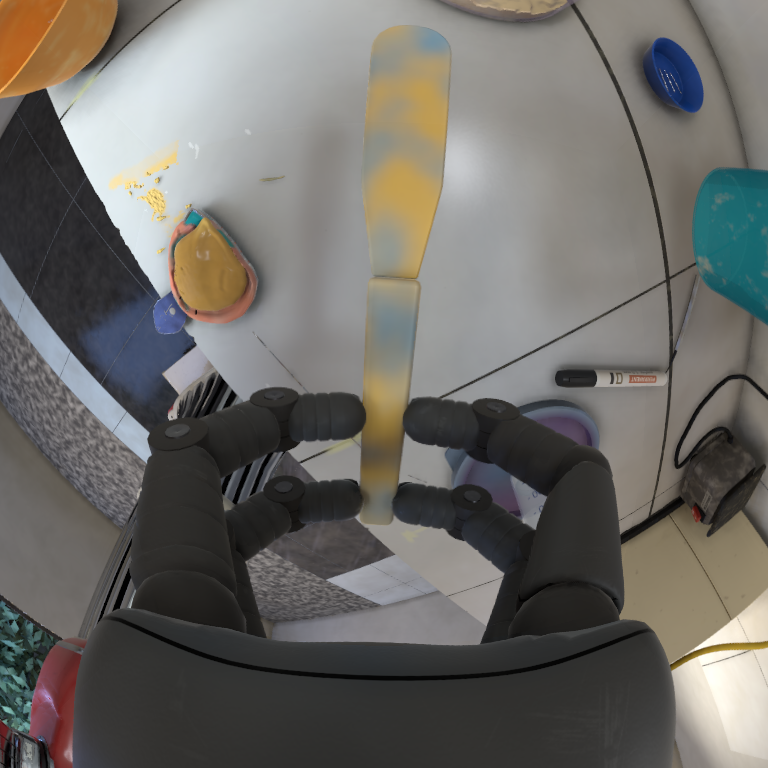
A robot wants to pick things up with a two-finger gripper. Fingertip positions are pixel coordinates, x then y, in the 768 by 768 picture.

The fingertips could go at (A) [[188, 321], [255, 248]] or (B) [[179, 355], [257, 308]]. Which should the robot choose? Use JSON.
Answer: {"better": "A", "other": "slips"}

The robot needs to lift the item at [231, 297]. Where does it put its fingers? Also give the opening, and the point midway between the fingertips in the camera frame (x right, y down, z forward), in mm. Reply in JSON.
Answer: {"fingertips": [[171, 305], [249, 235]], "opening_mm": 83, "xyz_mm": [-124, -79, 202]}

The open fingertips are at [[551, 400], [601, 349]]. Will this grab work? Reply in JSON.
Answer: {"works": false, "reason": "blocked"}

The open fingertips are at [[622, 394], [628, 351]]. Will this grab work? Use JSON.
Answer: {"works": true}

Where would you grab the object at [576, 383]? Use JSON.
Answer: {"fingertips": [[610, 390], [621, 358]]}

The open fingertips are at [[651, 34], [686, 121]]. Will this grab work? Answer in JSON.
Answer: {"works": true}

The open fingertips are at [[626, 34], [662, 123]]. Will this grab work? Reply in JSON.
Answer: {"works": false, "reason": "slips"}

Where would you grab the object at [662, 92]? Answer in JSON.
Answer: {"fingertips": [[641, 33], [682, 122]]}

